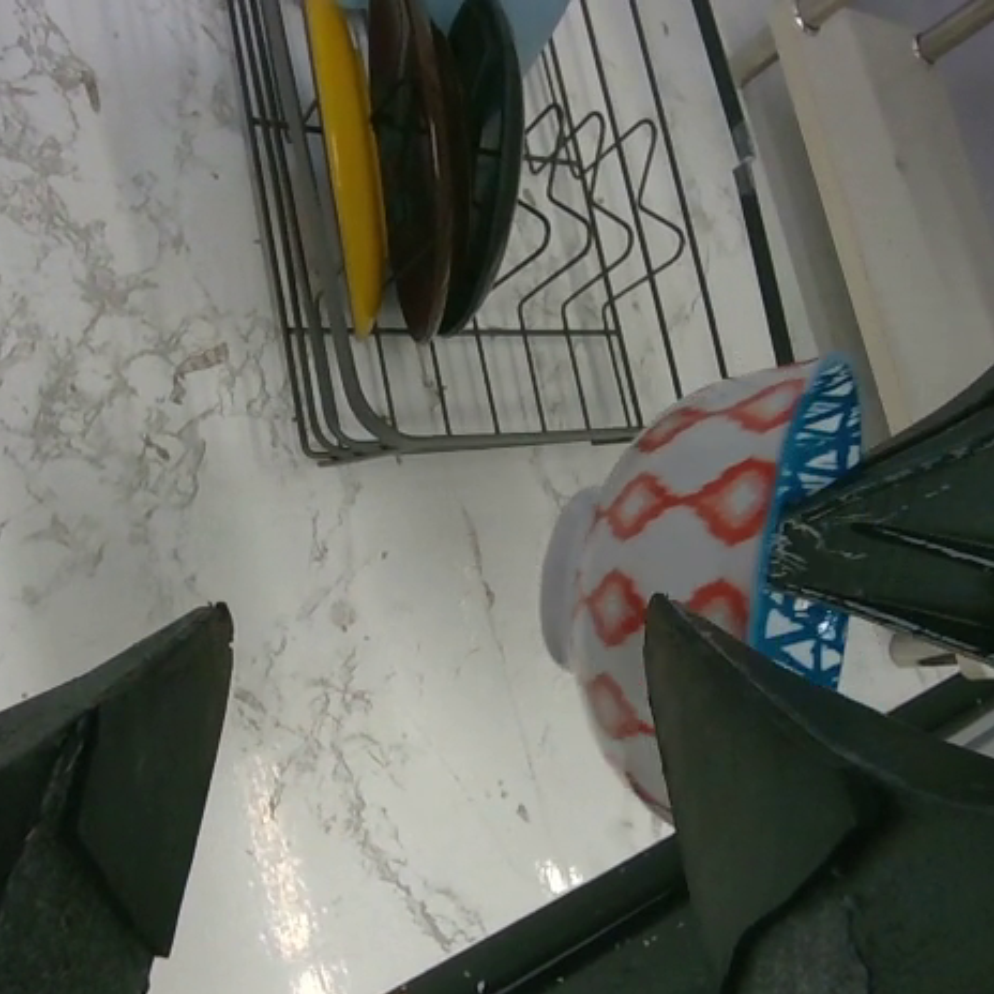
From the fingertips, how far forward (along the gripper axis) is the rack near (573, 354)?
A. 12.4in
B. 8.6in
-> A
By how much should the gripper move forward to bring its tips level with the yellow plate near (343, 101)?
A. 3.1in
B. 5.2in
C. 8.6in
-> C
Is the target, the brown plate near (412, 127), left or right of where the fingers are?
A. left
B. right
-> A
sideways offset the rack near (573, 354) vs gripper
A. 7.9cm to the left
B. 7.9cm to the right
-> B
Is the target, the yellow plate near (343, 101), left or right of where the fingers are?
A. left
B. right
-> A
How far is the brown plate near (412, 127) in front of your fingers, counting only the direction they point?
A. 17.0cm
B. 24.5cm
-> B
